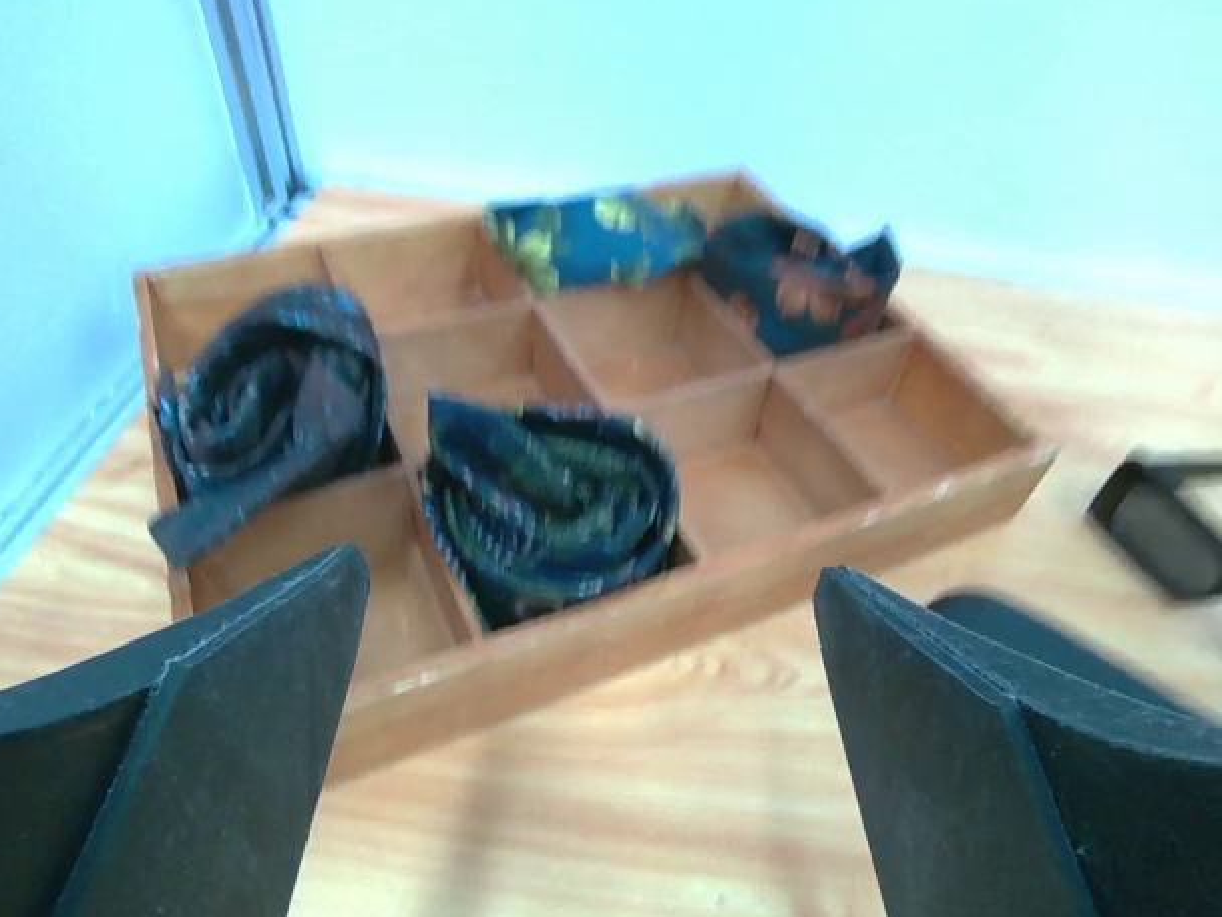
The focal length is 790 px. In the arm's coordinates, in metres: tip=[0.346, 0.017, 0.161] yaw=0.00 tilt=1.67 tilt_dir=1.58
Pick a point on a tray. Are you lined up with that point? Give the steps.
Tray: at (700, 602)
Where the gripper would land if lowered vertically: (559, 863)
Offset right in the image ≈ 0.046 m
Offset up in the image ≈ 0.079 m
Image right, in the arm's axes = (cos(yaw), sin(yaw)) = (cos(0.00), sin(0.00)) = (1.000, 0.000)
Image up, in the arm's axes = (-sin(yaw), cos(yaw)) = (0.000, 1.000)
Move = offset right × image right + offset up × image up = 0.046 × (1.000, 0.000) + 0.079 × (0.000, 1.000) = (0.046, 0.079) m
Goal = tip + move = (0.346, 0.017) + (0.046, 0.079) = (0.392, 0.096) m
Distance to move = √(0.046² + 0.079²) = 0.091 m
Lined up (within 0.02 m)? 0.091 ≥ 0.02, so no
